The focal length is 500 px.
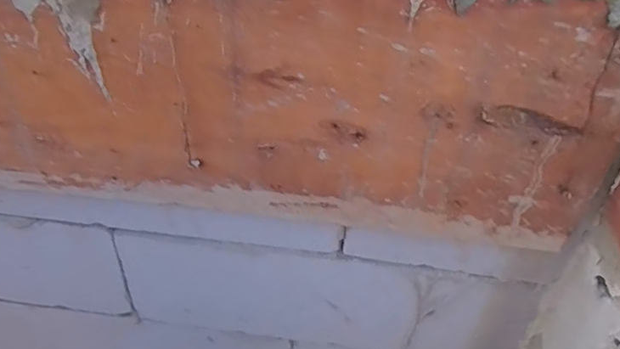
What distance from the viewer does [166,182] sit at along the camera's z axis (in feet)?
1.915

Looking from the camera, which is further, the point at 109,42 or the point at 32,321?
the point at 32,321

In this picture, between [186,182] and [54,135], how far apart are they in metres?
0.157

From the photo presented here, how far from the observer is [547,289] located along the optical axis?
63.4 cm

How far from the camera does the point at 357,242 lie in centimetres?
62.3

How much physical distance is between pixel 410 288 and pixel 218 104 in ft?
1.159

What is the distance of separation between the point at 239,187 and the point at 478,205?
26.6 centimetres

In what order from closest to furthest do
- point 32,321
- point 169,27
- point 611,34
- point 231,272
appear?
point 611,34
point 169,27
point 231,272
point 32,321

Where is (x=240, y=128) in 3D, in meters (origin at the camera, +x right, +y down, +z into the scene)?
(-0.073, -0.049, 0.520)

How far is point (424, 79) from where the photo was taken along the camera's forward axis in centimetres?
45.9

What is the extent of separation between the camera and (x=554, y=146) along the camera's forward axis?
0.482 m

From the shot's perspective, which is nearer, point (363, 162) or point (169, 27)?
point (169, 27)

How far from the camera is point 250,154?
540mm

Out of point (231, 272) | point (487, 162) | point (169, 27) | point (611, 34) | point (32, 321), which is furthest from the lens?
point (32, 321)

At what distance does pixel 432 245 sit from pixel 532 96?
22.6 centimetres

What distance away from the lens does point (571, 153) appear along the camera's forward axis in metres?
0.485

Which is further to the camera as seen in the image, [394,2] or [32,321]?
[32,321]

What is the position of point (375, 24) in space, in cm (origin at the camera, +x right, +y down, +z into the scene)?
(5.8, -13.2, 42.5)

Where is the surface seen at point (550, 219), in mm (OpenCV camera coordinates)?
(257, 46, 545)

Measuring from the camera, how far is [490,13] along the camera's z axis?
0.402 meters

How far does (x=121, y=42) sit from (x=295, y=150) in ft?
0.677

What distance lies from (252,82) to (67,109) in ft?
0.691

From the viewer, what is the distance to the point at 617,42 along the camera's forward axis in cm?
40.3
